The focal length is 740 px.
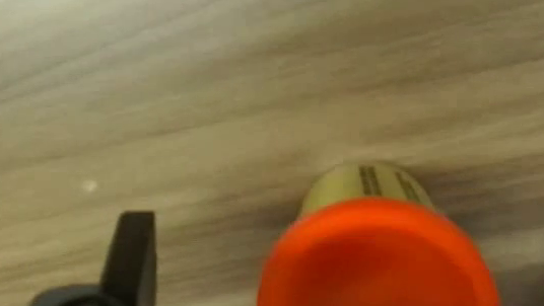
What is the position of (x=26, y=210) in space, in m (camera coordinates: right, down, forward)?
(-0.074, 0.017, 0.221)

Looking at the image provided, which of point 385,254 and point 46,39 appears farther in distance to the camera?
point 46,39

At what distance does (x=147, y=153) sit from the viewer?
0.696 feet

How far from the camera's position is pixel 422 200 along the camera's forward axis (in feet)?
0.614

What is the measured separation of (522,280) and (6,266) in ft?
0.500

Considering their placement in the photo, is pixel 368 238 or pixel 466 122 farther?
pixel 466 122

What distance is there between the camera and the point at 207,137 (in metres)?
0.209

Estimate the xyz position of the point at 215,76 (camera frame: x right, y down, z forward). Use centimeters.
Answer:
(-1.6, -2.1, 20.4)

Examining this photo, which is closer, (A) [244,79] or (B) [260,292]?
(B) [260,292]

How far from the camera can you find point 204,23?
0.656 feet

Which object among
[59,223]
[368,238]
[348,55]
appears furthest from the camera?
[59,223]

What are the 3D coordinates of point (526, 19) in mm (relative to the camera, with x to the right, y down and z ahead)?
(64, -34, 193)

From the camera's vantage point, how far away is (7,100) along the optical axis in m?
0.211

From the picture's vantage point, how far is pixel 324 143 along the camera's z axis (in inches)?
8.14

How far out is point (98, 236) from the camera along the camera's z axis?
0.726ft

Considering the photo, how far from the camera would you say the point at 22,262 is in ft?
0.742

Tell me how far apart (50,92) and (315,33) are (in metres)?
0.077

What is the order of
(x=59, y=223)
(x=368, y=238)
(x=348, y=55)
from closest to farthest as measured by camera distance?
(x=368, y=238), (x=348, y=55), (x=59, y=223)

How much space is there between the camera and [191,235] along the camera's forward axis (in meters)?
0.218

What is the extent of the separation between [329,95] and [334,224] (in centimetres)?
5.6

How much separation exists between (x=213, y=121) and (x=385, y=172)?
1.93 inches

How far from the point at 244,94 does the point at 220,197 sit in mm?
31

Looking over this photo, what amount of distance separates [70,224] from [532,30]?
0.458ft
